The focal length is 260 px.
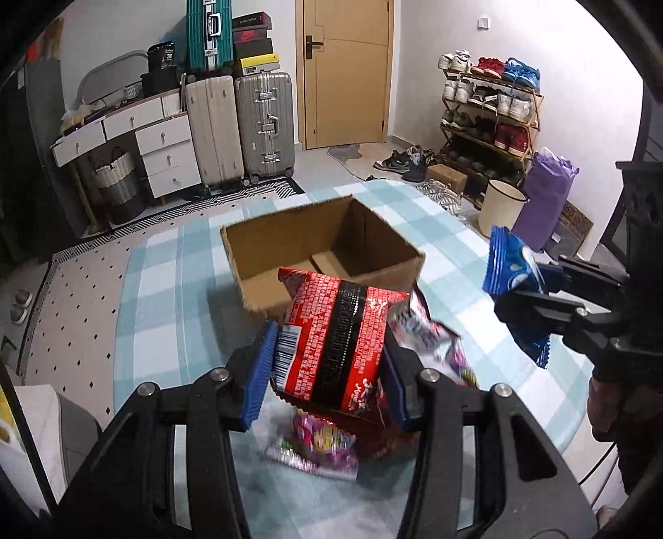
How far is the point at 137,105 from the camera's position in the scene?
99.1 centimetres

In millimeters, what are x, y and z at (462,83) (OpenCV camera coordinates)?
(922, -1196, 1219)

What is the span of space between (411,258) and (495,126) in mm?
1638

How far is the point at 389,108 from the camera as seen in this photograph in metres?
2.367

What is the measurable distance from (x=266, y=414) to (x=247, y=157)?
1.626m

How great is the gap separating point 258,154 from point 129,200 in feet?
3.187

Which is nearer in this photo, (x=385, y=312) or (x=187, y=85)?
(x=385, y=312)

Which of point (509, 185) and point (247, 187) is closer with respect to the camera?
point (509, 185)

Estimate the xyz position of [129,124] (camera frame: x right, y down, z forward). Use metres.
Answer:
(-1.178, -0.823, 1.031)

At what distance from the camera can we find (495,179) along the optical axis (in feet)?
4.364

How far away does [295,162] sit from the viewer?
1.991 meters

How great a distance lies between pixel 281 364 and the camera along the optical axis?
0.308 ft

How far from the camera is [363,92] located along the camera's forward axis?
2.132 metres

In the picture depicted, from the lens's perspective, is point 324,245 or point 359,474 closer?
point 359,474

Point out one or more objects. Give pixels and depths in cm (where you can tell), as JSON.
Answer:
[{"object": "checked tablecloth", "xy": [166, 299], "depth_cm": 36.9}, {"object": "open cardboard box", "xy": [319, 249], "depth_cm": 42.8}, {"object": "shoe rack", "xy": [489, 112], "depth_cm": 117.0}, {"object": "Oreo packet", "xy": [514, 286]}]

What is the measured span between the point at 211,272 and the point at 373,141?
2626 mm

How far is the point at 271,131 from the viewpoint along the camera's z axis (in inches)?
58.60

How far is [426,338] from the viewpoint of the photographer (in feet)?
0.848
